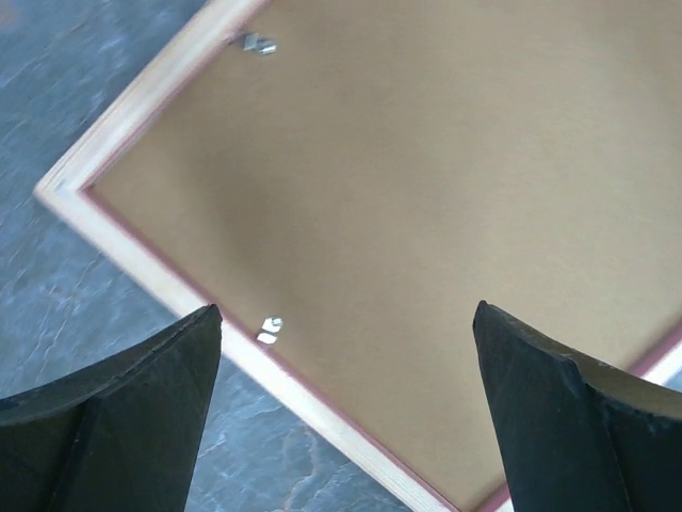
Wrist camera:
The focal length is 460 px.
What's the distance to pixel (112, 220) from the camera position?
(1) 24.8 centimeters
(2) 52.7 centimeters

1

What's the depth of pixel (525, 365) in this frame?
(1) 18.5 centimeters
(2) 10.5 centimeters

2

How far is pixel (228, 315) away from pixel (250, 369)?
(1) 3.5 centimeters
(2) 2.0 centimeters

1

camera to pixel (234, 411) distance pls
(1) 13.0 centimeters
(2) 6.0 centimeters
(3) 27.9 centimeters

3

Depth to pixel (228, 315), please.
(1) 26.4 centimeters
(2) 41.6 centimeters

1

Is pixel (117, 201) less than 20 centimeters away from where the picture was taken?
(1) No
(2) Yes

1

